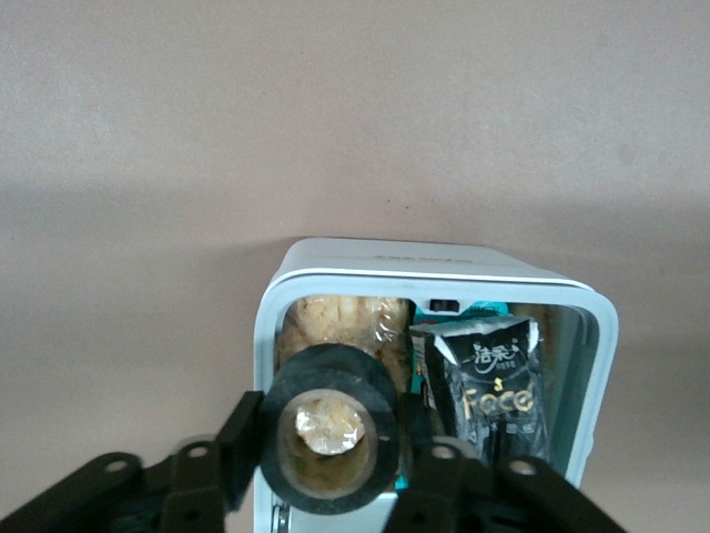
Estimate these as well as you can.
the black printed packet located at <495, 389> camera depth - 172 mm
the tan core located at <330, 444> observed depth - 154 mm
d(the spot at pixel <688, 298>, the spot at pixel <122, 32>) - 406 mm
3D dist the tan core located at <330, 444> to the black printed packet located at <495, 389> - 69 mm
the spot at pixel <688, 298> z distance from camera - 306 mm
